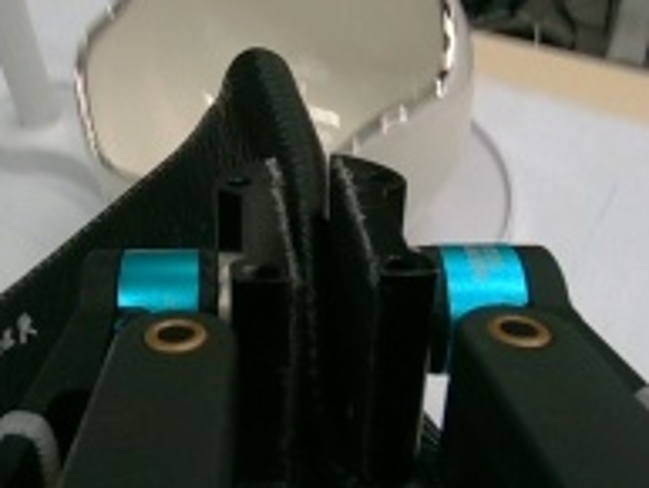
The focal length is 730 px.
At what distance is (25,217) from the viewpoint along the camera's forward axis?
0.316m

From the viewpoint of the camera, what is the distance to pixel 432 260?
0.093 m

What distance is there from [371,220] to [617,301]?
0.204 m

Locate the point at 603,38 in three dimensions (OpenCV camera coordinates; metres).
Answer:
(0.574, -0.426, 1.600)

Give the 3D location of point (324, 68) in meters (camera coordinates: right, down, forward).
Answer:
(-0.001, -0.064, 0.271)

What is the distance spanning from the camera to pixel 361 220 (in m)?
0.100

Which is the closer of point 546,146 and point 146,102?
point 146,102

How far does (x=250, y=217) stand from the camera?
9.9 centimetres

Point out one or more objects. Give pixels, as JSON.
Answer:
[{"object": "wallet", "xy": [274, 146]}, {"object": "bowl", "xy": [274, 45]}]

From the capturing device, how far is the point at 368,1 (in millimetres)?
249

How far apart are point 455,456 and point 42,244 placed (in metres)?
0.261

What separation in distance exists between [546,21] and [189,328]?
1727 mm

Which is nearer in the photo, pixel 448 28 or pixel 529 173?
pixel 448 28

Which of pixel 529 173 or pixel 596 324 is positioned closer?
pixel 596 324

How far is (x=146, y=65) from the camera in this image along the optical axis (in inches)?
10.28

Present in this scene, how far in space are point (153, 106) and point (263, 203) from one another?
17.2cm

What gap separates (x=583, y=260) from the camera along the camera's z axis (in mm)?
292

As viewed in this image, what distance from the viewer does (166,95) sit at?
10.39 inches
